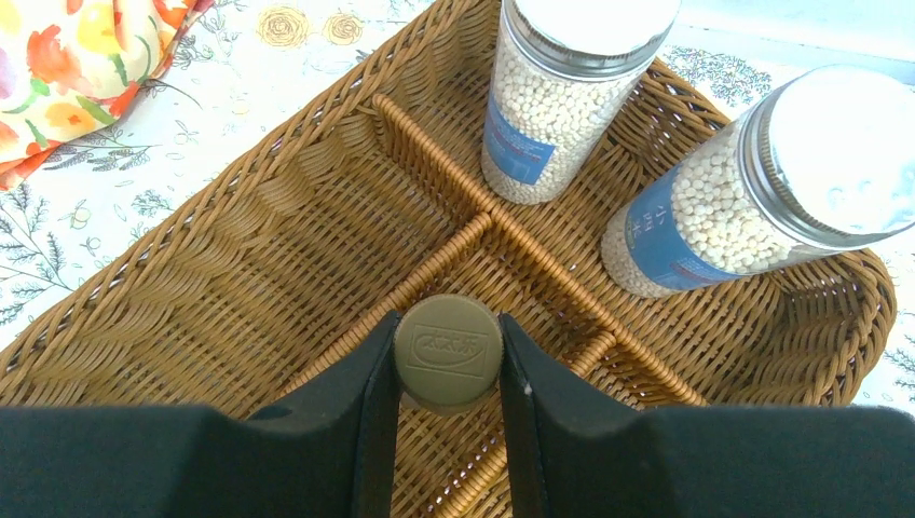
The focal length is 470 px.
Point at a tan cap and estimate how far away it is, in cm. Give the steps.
Pixel: (449, 334)
Endpoints: (448, 295), (448, 414)
Apparent size = 414 − 295 = 119 px
Real size ≈ 3.0 cm
Depth = focal length × real size ÷ apparent size = 470 × 3.0 ÷ 119 = 11.8 cm
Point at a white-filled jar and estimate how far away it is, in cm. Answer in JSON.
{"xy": [576, 48], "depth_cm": 14.6}
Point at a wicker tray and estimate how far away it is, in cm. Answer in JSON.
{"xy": [351, 221], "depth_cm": 28.1}
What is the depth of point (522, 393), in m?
0.094
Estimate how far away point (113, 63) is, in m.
0.253
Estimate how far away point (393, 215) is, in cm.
28.5
